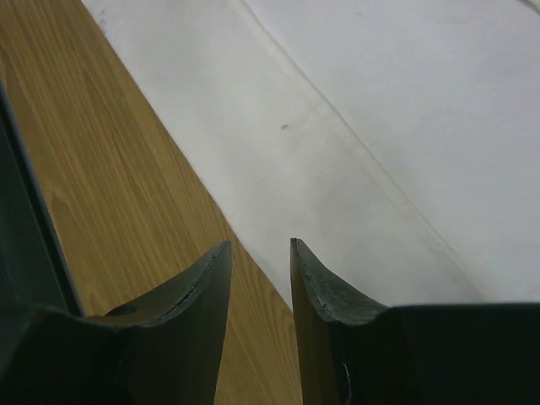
Estimate the true distance between the spot at pixel (x=290, y=342) and the spot at pixel (x=153, y=89). Give it in cm. No need to be exact. Just the number. 23
Estimate the true distance between the spot at pixel (x=321, y=236) and the spot at pixel (x=194, y=207). Give it in cm. No need to be exact. Just the number. 10
Estimate the true distance between the spot at pixel (x=161, y=321) and the spot at pixel (x=481, y=187). Give it in cm. No need to be exact. Just the number. 19
What's the distance to the spot at pixel (x=96, y=57) from the camera position, in cm? No need to be exact. Just the number. 31
Can you tell me whether the spot at pixel (x=321, y=236) or the spot at pixel (x=153, y=89) is closer to the camera? spot at pixel (x=321, y=236)
Compute the depth of the spot at pixel (x=481, y=187) in camera coordinates. Give it in cm. No need to be exact. Just the number. 19
